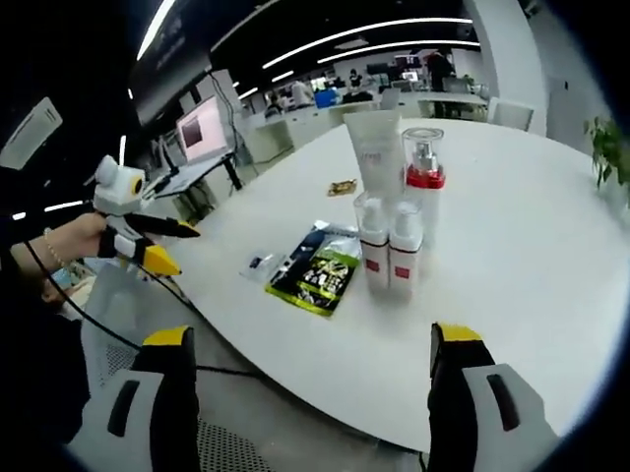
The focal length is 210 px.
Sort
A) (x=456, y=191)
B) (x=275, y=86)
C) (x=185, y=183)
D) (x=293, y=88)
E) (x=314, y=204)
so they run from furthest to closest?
1. (x=275, y=86)
2. (x=293, y=88)
3. (x=185, y=183)
4. (x=314, y=204)
5. (x=456, y=191)

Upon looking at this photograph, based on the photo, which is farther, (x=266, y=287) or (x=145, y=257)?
(x=266, y=287)

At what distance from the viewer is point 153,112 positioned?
1.957ft

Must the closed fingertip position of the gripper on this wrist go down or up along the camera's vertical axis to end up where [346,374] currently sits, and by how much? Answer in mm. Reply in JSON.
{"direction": "down", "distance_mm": 80}

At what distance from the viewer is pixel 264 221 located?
1.505 feet

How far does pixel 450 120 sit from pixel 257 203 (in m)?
0.97

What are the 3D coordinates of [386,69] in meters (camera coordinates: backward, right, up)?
(-3.543, 1.789, 4.025)

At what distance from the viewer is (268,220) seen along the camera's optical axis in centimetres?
45.6

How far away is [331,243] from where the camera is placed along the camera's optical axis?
32.6 cm

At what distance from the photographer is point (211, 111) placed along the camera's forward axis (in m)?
0.62

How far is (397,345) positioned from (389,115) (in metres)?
0.22

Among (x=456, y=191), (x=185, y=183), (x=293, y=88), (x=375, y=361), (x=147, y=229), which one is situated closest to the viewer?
(x=375, y=361)

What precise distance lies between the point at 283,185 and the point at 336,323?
46.1 cm

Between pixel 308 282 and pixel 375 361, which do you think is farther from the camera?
pixel 308 282

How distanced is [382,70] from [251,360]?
565.8 centimetres

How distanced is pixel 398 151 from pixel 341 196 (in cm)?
27.0

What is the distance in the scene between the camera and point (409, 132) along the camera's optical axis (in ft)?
0.52

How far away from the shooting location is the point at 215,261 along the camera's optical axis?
403 millimetres

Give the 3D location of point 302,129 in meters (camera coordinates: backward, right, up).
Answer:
(-2.686, -0.126, 1.536)

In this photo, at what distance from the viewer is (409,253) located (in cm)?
16.7

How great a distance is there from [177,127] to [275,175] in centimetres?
60.7

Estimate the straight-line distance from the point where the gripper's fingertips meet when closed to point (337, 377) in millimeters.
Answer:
96

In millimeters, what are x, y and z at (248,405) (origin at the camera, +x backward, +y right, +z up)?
(-187, -78, -208)

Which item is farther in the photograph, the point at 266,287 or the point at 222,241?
the point at 222,241

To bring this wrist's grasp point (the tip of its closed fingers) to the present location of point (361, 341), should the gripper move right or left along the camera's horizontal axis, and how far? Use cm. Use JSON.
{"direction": "right", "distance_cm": 4.1}

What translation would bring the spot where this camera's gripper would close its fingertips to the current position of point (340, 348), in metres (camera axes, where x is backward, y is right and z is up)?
(-0.070, 0.019, -0.062)

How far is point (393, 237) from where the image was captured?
6.66 inches
